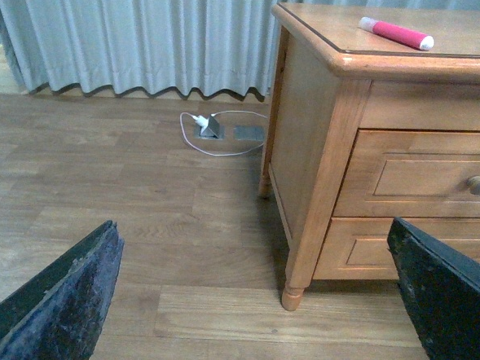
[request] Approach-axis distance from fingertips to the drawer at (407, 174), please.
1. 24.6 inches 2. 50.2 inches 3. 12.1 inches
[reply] 3
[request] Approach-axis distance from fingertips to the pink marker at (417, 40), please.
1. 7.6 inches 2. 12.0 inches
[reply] 2
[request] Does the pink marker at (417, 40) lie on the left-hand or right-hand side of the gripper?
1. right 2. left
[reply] 1
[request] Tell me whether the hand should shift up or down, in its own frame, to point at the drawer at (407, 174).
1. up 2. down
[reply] 2
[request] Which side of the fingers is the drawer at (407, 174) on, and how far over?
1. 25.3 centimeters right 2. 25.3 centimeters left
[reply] 1
